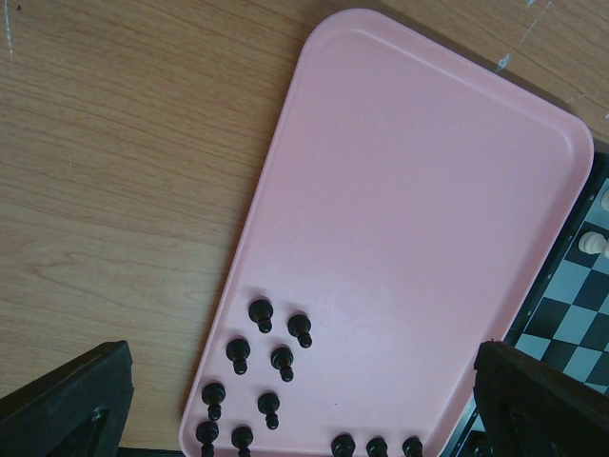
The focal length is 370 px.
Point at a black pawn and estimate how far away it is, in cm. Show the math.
Pixel: (238, 349)
Opposite edges: (238, 338), (238, 374)
Apparent size = 374 - 338 = 36 px
Real size ≈ 2.3 cm
Distance = focal length · real size / apparent size = 370 · 2.3 / 36 = 23.6 cm
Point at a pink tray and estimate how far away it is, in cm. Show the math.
Pixel: (422, 181)
Opposite edges: (339, 433), (462, 58)
Apparent size = √((462 - 339)² + (433 - 58)²) = 395 px
Real size ≈ 27.9 cm
Distance = focal length · real size / apparent size = 370 · 27.9 / 395 = 26.1 cm
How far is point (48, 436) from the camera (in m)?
0.064
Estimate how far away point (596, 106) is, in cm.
26.1
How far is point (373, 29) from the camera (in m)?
0.203
